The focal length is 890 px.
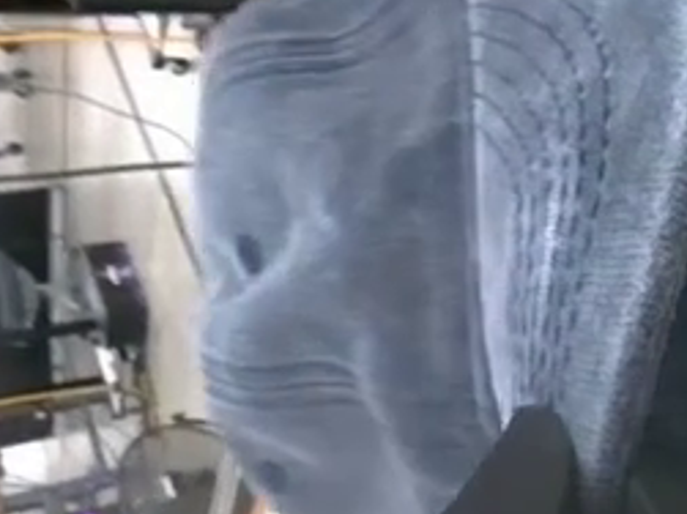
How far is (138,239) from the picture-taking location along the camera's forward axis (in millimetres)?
4755

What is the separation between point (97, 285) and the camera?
16.568ft

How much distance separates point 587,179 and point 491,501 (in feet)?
0.155

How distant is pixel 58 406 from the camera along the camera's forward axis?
17.240 feet

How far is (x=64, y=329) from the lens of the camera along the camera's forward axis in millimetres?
5326

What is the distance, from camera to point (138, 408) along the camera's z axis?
4963 millimetres

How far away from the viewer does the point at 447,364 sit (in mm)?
136

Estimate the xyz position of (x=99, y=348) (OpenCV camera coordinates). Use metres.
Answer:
(-1.312, 0.514, 5.187)

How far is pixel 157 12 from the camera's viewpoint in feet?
8.289

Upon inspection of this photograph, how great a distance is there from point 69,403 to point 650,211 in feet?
17.917

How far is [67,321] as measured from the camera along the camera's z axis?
17.816ft

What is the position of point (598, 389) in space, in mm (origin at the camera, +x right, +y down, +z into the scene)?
(28, 15, 95)

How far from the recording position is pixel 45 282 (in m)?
5.873

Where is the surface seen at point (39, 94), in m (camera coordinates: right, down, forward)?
(-1.736, -0.946, 5.620)
